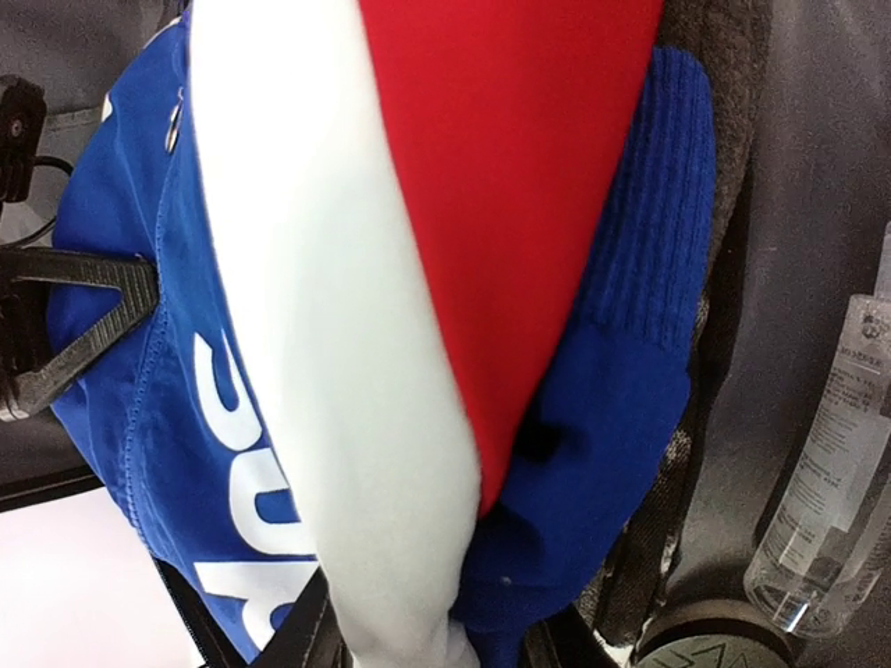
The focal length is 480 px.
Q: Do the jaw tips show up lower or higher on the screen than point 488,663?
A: Higher
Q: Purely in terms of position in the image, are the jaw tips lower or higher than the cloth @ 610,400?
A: Lower
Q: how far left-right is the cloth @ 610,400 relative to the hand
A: Right by 0.9 in
